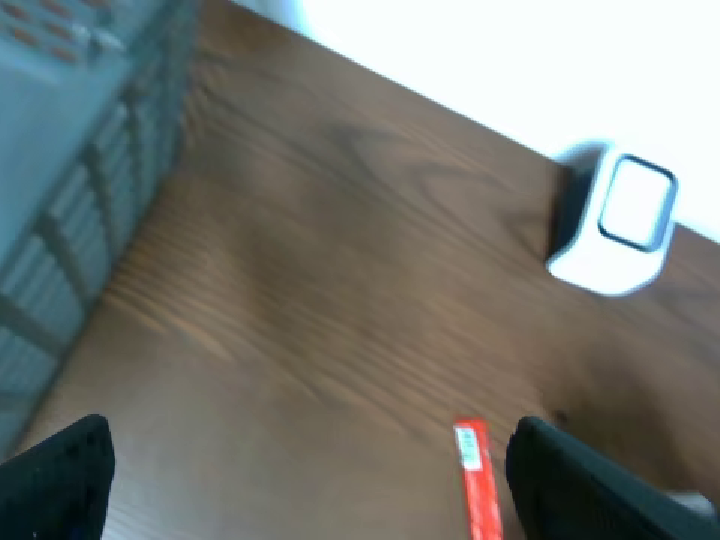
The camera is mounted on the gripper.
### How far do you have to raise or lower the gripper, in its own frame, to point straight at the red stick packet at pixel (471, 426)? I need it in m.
0.25 meters down

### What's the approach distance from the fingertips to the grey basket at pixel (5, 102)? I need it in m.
0.37 meters

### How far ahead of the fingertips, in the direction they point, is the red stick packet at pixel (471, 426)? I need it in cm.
26 centimeters

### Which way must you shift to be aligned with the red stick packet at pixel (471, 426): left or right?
right

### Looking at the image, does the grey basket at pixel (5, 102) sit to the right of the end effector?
nope

